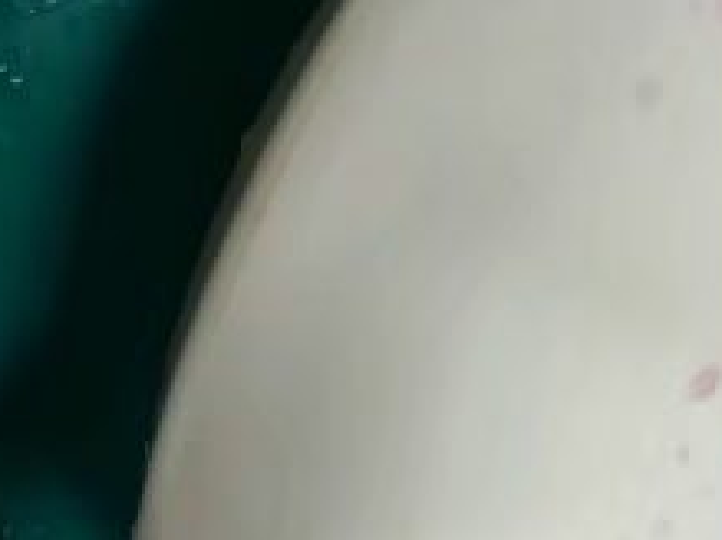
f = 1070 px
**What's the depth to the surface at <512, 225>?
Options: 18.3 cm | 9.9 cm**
9.9 cm

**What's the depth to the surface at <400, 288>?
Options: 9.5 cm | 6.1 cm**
9.5 cm

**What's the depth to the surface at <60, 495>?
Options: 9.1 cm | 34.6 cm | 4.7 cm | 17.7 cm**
9.1 cm

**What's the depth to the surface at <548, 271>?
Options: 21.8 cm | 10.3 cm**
10.3 cm

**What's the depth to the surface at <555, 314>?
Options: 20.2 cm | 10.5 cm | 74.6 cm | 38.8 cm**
10.5 cm

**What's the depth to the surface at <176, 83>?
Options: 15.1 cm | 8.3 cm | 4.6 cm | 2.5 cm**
8.3 cm

